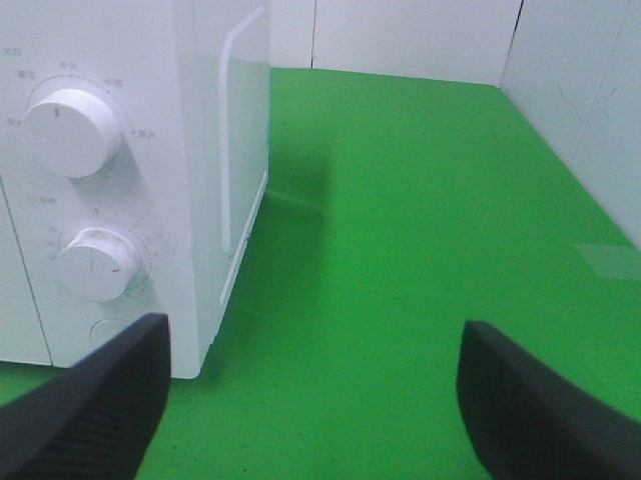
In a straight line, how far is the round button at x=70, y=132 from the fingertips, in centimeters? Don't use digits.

sixteen centimetres

